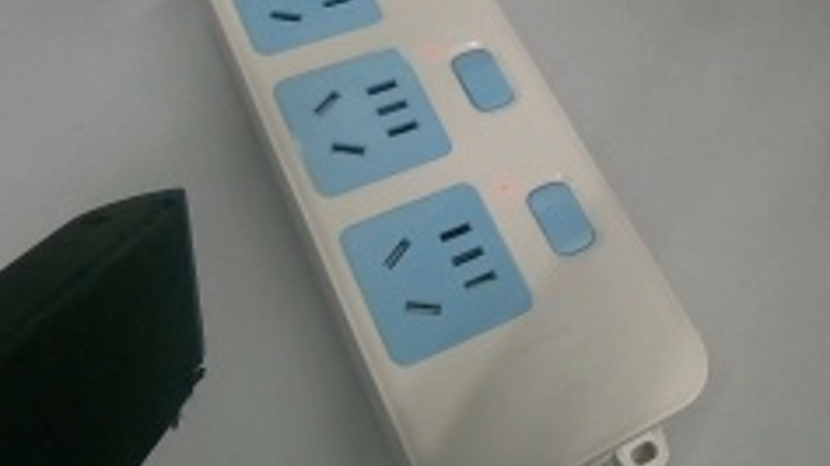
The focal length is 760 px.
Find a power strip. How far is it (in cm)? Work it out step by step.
Position in the image: (450, 201)
Opposite edges: (312, 251), (573, 132)
Size in pixels = sqrt((573 - 312)^2 + (251 - 132)^2) = 287 px
Real size: about 7.0 cm
Distance from the camera = focal length * real size / size in pixels = 760 * 7.0 / 287 = 18.5 cm
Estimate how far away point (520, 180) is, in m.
0.183
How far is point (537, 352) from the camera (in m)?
0.164
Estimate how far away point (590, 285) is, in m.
0.173
